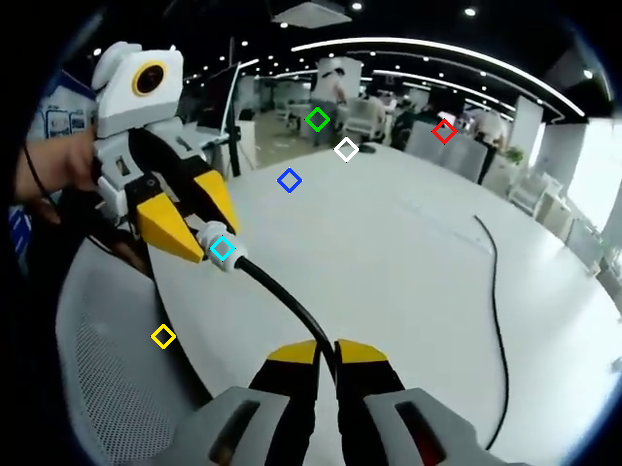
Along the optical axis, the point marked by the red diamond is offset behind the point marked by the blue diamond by 23.3 cm.
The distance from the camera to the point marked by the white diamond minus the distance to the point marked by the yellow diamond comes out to 72.9 cm.
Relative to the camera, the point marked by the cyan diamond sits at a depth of 10.2 cm.
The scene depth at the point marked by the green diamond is 318.0 cm.
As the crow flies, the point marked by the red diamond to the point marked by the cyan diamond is 120.3 cm.
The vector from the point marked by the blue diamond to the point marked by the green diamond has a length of 322.7 cm.
